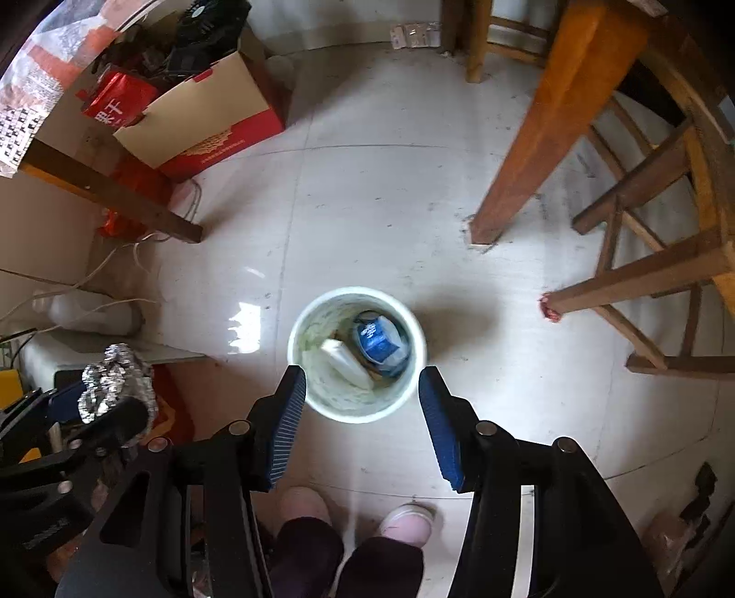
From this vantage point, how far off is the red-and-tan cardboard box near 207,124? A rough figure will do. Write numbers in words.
forty-nine centimetres
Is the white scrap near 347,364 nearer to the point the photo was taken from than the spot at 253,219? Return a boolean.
true
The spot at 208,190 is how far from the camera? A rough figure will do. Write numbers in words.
sixty-four centimetres
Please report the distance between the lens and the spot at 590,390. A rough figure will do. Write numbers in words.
forty-four centimetres
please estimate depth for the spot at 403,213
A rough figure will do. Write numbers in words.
fifty-five centimetres
